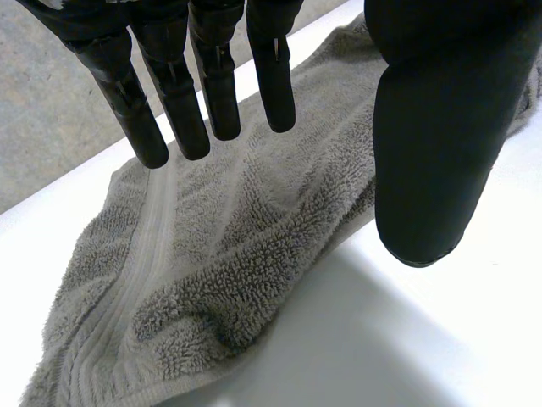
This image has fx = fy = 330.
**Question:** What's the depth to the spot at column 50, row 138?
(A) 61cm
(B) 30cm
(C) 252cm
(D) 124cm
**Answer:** (A)

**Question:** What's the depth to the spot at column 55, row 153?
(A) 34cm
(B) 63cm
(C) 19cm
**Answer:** (B)

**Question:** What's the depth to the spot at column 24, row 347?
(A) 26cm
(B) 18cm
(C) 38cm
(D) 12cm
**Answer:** (A)

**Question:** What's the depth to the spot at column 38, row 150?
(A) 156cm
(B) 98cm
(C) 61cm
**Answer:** (C)

